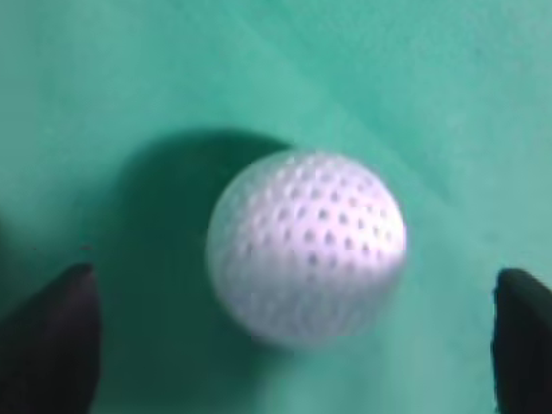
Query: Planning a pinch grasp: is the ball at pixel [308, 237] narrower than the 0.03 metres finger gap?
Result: nope
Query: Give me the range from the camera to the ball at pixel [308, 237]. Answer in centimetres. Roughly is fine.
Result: 13
